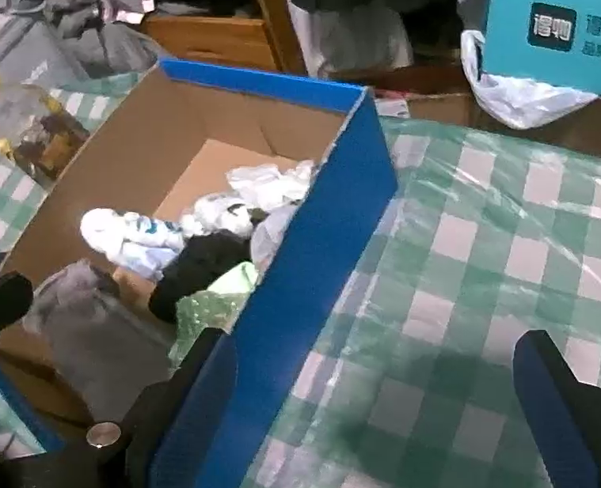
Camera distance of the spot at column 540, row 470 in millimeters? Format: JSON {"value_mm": 272}
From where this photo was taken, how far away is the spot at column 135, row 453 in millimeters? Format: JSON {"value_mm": 78}
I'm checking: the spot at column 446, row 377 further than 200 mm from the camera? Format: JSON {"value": true}
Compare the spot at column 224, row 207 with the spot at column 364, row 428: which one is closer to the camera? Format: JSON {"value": "spot at column 364, row 428"}
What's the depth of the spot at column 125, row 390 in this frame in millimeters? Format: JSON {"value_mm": 308}
